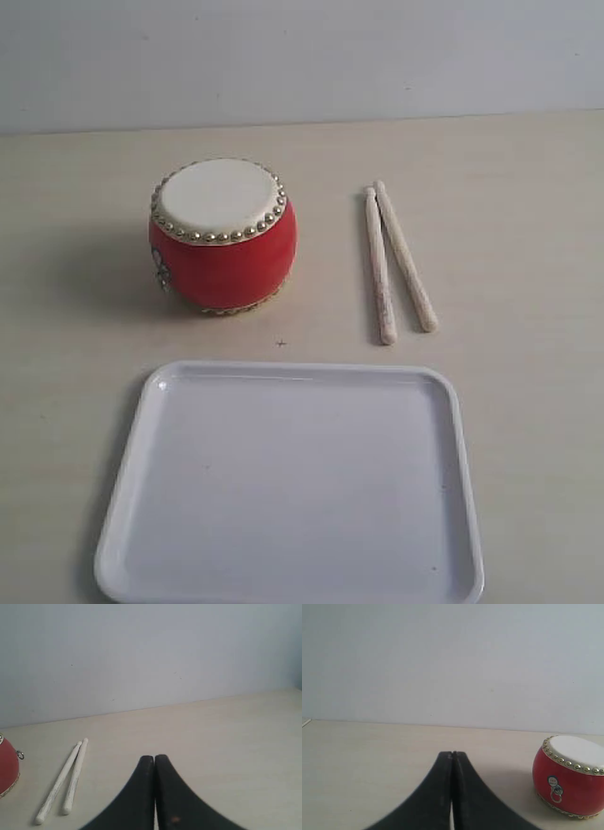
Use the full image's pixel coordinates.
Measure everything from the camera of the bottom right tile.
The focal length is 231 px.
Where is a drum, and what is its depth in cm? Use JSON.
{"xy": [570, 776], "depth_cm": 37.6}
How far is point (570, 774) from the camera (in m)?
0.376
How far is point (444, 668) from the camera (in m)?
0.647
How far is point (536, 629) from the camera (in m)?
0.613
